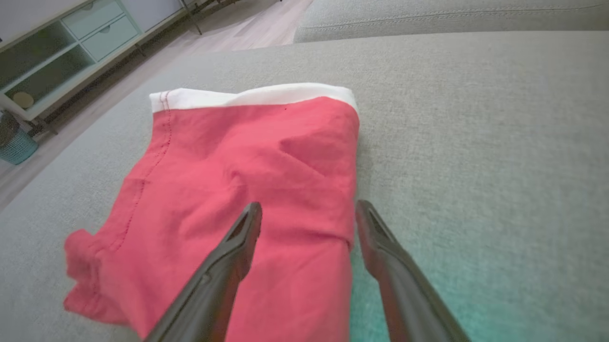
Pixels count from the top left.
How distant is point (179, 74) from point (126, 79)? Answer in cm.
184.2cm
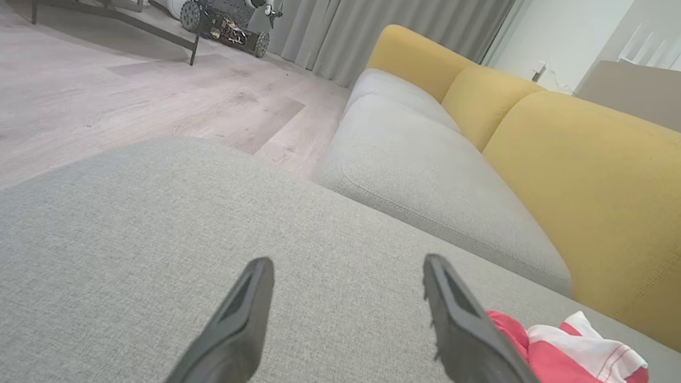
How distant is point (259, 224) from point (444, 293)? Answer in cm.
29.6cm
